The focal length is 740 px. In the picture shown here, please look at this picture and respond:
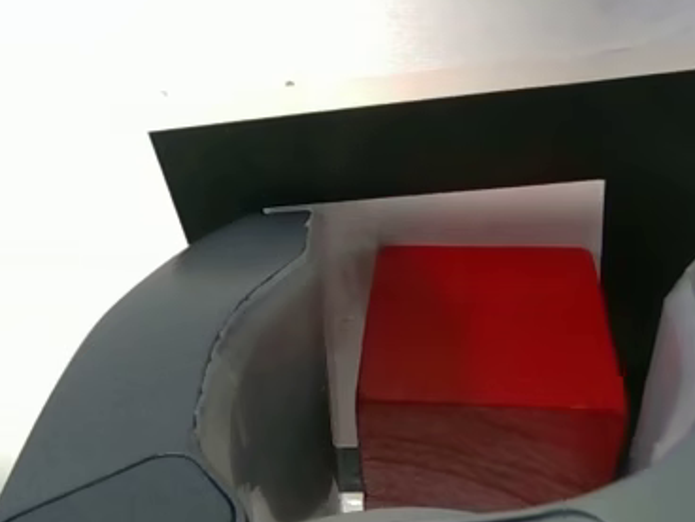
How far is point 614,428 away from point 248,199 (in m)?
0.075

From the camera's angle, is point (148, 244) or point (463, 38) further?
point (148, 244)

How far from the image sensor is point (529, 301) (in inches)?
5.00

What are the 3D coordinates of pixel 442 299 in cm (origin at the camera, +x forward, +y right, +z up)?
(13.0, 1.7, -0.7)

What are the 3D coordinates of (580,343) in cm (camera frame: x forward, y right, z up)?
(11.8, 3.7, -1.3)

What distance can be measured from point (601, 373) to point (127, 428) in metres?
0.072

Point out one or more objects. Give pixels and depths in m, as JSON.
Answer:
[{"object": "red cube", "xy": [491, 330], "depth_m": 0.122}]

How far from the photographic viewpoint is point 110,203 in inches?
5.71

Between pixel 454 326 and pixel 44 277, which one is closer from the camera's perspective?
pixel 454 326

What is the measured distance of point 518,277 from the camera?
13.3 centimetres

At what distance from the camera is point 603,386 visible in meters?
0.111

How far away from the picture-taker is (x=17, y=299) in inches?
6.46

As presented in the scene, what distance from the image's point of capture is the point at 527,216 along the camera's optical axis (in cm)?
13.5

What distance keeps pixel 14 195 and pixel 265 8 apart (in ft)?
0.220

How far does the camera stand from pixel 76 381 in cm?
8.5

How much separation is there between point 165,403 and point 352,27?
0.225 ft

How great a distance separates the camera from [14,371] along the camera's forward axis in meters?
0.179
